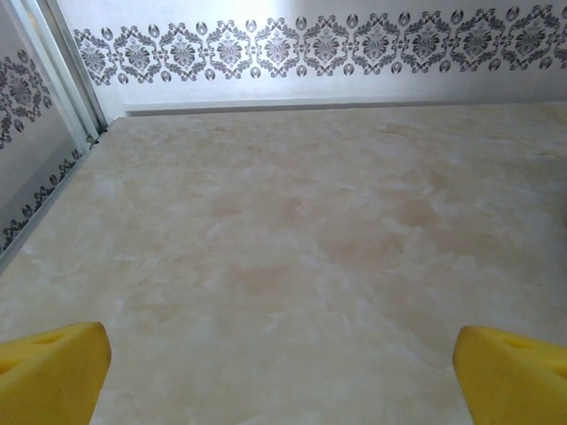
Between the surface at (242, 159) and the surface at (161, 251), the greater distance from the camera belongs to the surface at (242, 159).
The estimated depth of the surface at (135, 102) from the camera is 48.6 centimetres.
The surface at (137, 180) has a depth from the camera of 37.0 centimetres.
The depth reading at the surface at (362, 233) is 29.6 centimetres.
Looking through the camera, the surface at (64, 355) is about 7.6 centimetres away.
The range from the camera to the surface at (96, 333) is 8.9 centimetres.
